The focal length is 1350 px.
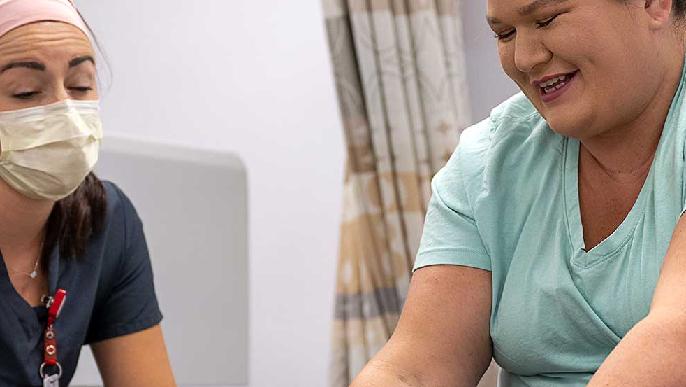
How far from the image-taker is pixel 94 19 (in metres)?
3.94

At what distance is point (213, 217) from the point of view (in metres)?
2.92

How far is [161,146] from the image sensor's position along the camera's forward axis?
9.30ft

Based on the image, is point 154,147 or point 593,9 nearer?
point 593,9

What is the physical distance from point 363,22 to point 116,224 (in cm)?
122

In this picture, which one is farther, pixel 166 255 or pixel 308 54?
pixel 308 54

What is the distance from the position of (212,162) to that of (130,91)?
103 cm

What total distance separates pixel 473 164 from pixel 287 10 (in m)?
2.13

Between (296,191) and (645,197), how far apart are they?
2.23 meters

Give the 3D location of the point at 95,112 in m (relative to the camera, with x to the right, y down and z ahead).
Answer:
(-0.32, -0.10, 1.76)

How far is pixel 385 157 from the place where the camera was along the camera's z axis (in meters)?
2.94

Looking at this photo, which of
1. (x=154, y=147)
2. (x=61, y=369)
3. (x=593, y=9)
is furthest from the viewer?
(x=154, y=147)

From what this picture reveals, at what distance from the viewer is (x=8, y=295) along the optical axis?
1660 mm

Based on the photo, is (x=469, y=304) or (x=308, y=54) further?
(x=308, y=54)

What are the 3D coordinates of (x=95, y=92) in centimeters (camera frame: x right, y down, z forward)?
(-32, -13, 177)

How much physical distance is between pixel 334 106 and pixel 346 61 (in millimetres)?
484

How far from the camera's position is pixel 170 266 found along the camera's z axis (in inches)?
112

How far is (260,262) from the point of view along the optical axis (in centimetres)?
356

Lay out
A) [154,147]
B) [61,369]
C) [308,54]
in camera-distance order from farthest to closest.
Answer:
[308,54]
[154,147]
[61,369]

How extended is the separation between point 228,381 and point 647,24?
1820 mm

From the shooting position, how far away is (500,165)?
1458 mm

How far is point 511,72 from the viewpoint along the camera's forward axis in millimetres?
1366

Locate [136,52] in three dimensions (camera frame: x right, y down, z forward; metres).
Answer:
(-0.58, -0.40, 3.85)
